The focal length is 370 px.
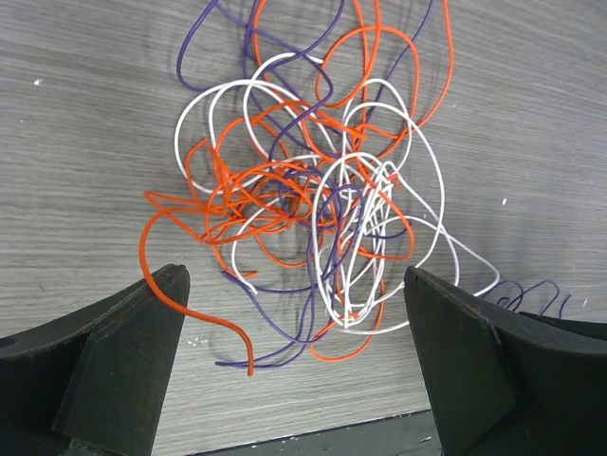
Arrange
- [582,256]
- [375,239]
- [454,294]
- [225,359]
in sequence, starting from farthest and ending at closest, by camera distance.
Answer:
[582,256] > [375,239] > [225,359] > [454,294]

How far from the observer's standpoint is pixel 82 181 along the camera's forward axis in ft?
0.587

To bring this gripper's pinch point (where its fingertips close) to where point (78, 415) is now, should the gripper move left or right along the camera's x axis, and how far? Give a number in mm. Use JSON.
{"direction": "left", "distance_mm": 43}

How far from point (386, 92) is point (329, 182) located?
0.234 feet

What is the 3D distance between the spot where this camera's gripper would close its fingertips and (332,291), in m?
0.084

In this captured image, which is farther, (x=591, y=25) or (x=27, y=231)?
(x=591, y=25)

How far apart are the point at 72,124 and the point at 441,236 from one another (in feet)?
0.801

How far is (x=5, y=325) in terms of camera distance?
181 mm

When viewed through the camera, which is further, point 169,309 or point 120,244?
point 120,244

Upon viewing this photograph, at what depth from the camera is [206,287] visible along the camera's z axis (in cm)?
21.7

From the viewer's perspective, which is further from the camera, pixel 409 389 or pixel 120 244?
pixel 409 389

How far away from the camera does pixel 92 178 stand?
180mm

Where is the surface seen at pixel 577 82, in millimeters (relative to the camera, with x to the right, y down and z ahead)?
(219, -119, 296)

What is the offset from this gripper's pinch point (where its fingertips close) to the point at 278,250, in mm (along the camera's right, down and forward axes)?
(-13, -6, 81)

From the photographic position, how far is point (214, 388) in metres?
0.236

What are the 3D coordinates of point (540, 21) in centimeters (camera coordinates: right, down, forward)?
(17.0, -15.0, 26.5)

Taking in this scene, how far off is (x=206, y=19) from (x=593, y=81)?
0.311m

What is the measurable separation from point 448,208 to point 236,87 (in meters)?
0.174

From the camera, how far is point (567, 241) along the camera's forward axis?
0.345 meters

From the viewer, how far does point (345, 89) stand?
22.0 centimetres

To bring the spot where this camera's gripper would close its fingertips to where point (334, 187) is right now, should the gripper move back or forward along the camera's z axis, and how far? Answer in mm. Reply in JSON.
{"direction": "forward", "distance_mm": 66}

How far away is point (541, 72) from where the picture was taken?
278 millimetres

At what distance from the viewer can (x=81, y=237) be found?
18.5 cm

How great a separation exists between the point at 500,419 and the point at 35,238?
0.201m

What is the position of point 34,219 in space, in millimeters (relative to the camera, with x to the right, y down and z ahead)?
(-128, -5, 175)

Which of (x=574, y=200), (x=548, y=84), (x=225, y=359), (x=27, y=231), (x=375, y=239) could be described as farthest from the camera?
(x=574, y=200)

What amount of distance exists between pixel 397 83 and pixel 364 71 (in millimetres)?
25
